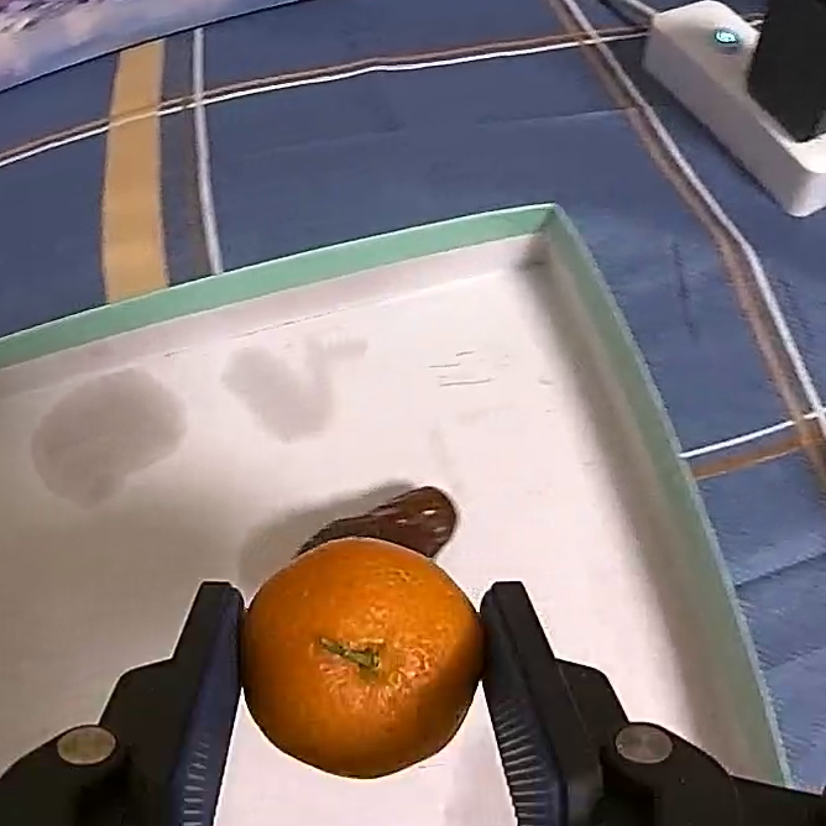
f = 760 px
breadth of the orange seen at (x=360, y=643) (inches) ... 1.3
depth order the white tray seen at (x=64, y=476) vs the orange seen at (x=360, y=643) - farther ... white tray
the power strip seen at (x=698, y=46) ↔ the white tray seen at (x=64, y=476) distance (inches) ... 12.7
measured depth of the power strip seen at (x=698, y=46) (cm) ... 29.1
